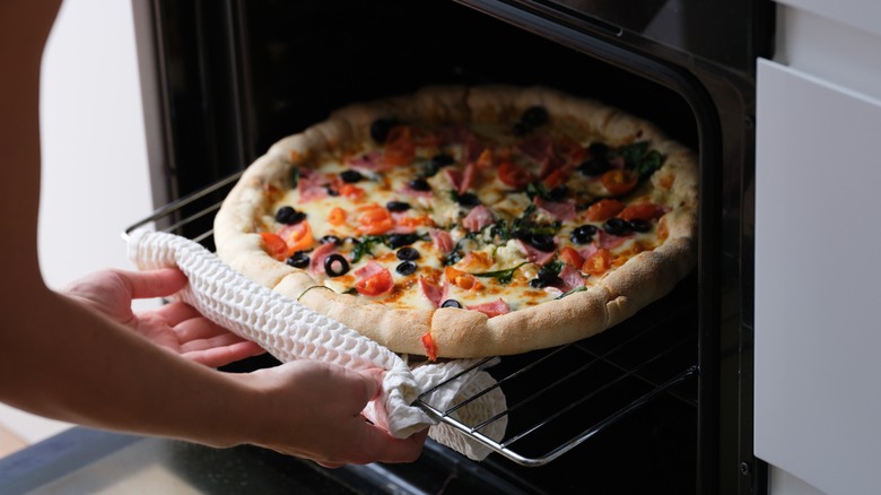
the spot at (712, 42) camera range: 1.05m
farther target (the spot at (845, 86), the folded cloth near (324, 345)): the folded cloth near (324, 345)
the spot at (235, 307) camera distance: 1.26m
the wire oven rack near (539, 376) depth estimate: 1.40m
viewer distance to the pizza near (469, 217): 1.39m
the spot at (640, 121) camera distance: 1.46m
